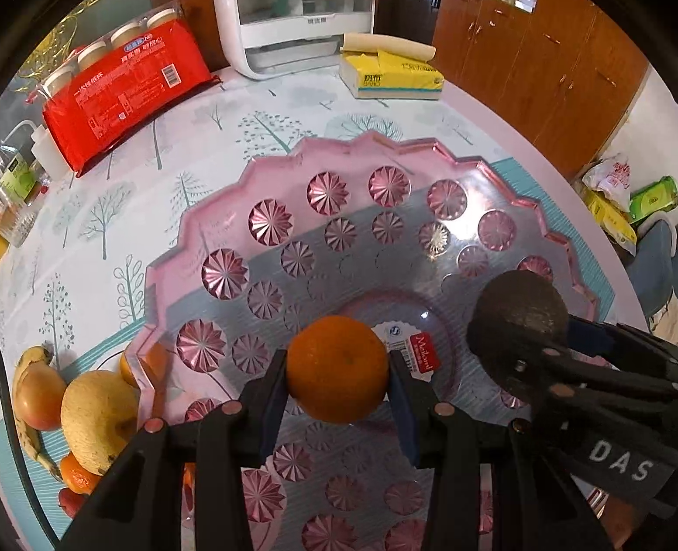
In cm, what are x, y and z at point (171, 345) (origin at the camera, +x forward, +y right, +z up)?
(11.0, -8.3, -3.4)

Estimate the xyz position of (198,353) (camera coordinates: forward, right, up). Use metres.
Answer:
(0.121, -0.073, -0.039)

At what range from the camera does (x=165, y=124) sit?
300mm

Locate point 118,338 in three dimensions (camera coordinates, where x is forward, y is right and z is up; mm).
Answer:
(163, -184, -50)

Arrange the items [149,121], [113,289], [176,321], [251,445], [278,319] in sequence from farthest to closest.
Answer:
[149,121] → [113,289] → [278,319] → [176,321] → [251,445]

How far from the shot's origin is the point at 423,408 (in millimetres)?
75

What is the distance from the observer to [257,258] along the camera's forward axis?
0.516 ft

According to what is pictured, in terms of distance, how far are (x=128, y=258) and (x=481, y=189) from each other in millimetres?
304

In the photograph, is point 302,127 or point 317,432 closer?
point 317,432

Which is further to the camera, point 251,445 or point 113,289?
point 113,289

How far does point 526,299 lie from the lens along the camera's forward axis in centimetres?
10.3

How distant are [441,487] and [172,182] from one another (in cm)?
32.0

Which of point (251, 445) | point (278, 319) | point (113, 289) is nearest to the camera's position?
point (251, 445)

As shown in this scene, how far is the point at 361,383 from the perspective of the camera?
0.092 m

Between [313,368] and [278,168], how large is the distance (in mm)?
121

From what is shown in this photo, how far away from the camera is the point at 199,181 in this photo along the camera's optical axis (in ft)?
0.777

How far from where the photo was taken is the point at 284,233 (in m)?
0.166

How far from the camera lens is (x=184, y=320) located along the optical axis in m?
0.120

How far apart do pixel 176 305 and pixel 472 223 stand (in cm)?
19.4

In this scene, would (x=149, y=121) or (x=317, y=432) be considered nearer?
(x=317, y=432)

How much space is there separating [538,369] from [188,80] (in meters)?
0.530

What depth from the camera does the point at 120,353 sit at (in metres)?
0.157

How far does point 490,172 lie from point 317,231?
0.427ft
